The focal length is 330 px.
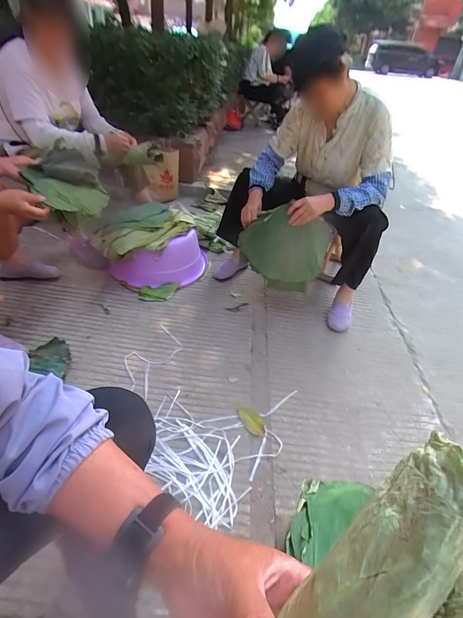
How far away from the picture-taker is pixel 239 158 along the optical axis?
2.402 meters

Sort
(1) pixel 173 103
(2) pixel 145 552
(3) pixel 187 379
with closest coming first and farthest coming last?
1. (2) pixel 145 552
2. (3) pixel 187 379
3. (1) pixel 173 103

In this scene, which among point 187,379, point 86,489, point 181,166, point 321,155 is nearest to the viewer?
point 86,489

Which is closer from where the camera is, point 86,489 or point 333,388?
point 86,489

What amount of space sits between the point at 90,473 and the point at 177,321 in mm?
944

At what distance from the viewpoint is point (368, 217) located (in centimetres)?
112.9

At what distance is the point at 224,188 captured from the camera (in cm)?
193.3

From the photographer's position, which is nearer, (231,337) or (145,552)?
(145,552)

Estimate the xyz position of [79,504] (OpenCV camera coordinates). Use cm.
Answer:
(-14.7, 18.8, 31.7)

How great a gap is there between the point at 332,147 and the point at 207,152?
1.139 meters

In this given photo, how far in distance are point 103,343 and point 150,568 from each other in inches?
37.19

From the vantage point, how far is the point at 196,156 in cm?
182.8

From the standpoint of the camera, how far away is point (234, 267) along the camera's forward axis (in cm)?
153.1

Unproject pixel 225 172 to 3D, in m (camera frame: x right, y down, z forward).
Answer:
(-0.041, -0.873, 2.100)

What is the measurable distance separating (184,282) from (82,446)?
3.622ft

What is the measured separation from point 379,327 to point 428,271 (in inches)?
25.44

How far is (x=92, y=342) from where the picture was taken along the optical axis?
3.752 feet

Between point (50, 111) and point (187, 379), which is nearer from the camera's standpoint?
point (187, 379)

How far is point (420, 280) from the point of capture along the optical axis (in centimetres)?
162.6

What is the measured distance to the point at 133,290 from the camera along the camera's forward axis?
4.439 ft

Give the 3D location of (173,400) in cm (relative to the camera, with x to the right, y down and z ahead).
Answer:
(-17.7, 28.0, 100.5)

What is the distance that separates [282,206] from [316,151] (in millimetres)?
268

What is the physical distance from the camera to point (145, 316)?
1253mm
